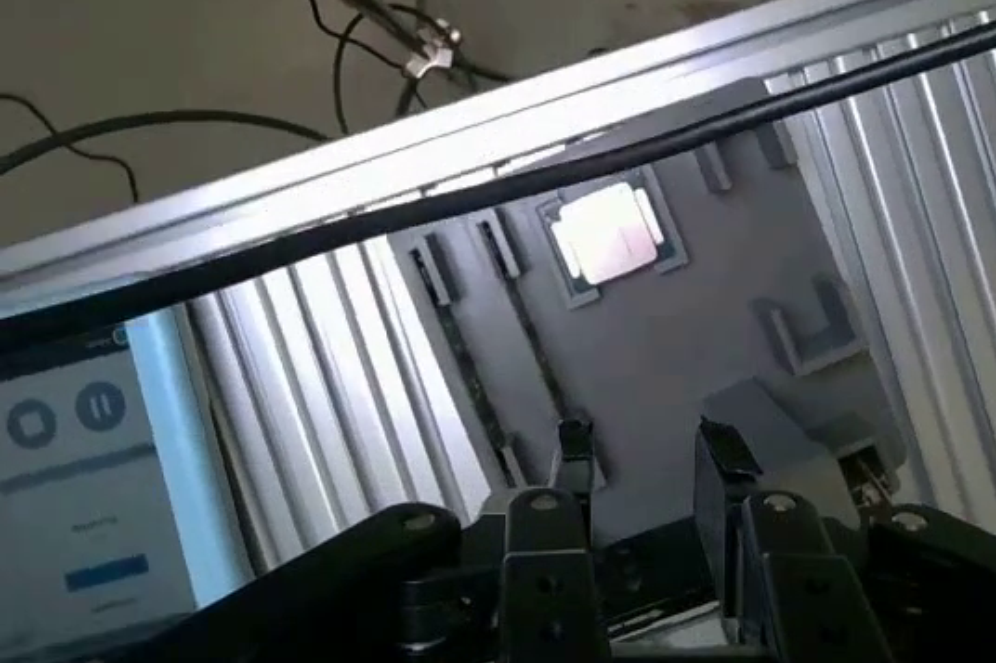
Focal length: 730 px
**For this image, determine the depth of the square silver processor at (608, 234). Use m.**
0.36 metres

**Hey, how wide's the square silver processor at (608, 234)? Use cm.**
5 centimetres

